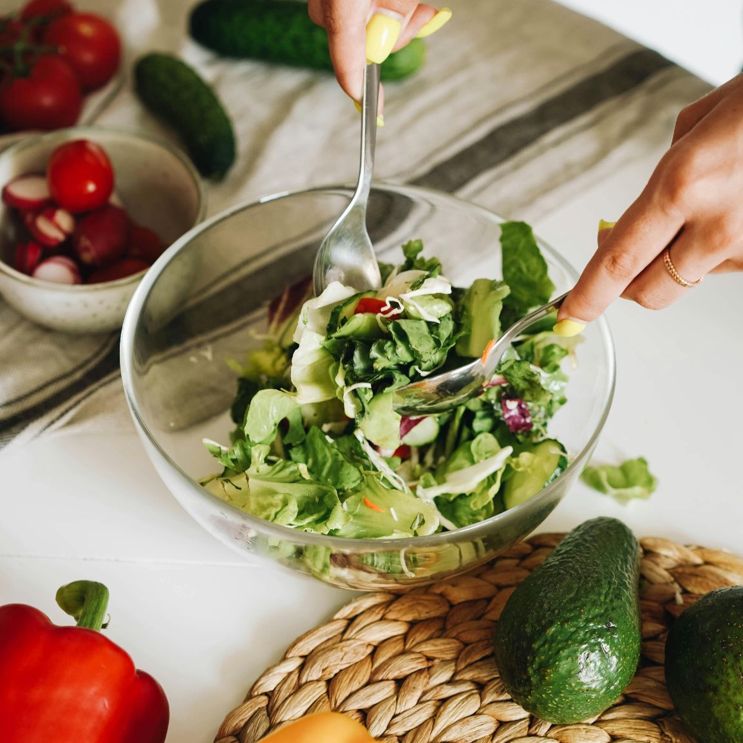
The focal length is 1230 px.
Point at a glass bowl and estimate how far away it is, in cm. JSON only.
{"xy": [229, 323], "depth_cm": 68.5}
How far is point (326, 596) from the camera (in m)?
0.583
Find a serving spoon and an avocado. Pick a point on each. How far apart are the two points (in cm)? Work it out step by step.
Serving spoon: pixel (350, 226), depth ≈ 59.1 cm
Avocado: pixel (574, 625), depth ≈ 51.3 cm
Gap in the image plane ≈ 19.9 cm
Depth gap = 59.1 − 51.3 = 7.8 cm
Straight-line distance = √(gap in the image plane² + depth gap²) = √(19.9² + 7.8²) = 21.4 cm
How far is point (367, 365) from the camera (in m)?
0.548
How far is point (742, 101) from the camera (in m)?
0.474
